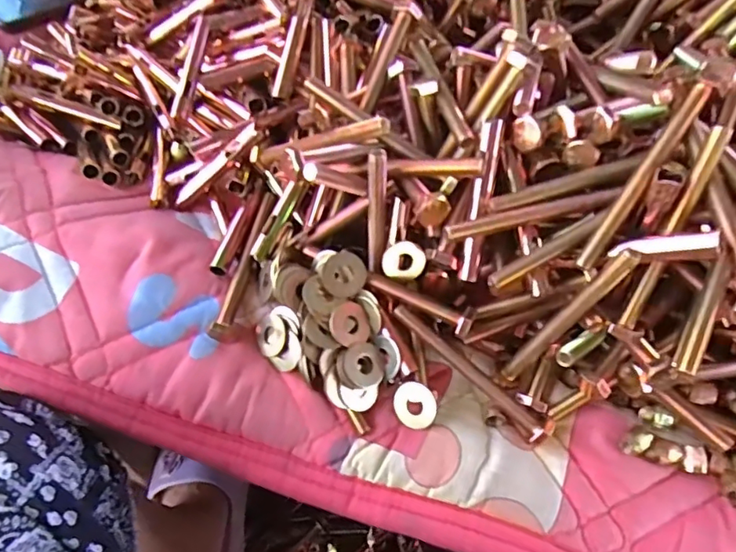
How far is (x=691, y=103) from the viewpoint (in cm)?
26.1

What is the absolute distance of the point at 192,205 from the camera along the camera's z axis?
0.370 meters

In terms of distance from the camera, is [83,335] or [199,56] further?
[199,56]

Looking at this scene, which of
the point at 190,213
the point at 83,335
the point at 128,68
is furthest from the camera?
the point at 128,68

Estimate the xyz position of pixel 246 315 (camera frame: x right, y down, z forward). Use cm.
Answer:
(-7.3, 2.4, 32.4)

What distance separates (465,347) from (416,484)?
85 mm

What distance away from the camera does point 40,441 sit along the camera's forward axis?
264 mm

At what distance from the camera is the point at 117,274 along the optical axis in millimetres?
325

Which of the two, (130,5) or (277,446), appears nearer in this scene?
(277,446)

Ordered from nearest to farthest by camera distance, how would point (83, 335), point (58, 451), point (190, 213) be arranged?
point (58, 451)
point (83, 335)
point (190, 213)

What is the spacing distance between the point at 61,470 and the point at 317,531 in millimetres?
414

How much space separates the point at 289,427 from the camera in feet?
0.976

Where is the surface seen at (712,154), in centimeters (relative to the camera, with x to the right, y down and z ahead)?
(15.2, -5.4, 25.0)

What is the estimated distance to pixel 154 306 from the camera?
0.319 metres

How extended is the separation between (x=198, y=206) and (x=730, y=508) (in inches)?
13.87

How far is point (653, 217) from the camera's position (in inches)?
10.37

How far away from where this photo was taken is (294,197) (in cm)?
33.2

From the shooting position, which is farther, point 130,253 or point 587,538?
point 130,253

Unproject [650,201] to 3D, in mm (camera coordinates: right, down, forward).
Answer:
(131, -34, 260)

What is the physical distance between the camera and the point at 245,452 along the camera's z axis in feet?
0.983

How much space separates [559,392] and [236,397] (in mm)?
182

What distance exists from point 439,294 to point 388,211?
0.202 ft

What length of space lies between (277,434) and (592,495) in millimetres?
167
